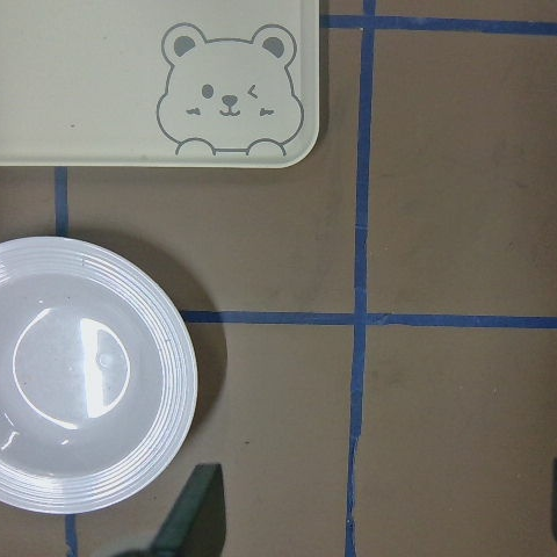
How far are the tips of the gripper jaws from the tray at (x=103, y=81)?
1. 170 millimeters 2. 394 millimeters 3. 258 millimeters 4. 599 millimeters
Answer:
2. 394 millimeters
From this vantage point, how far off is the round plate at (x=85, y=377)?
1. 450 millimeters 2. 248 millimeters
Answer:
1. 450 millimeters
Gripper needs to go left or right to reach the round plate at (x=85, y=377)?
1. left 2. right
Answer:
1. left
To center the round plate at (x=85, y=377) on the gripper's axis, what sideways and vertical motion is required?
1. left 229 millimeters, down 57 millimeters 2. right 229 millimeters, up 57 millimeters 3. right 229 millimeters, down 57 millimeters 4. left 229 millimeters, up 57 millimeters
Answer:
1. left 229 millimeters, down 57 millimeters
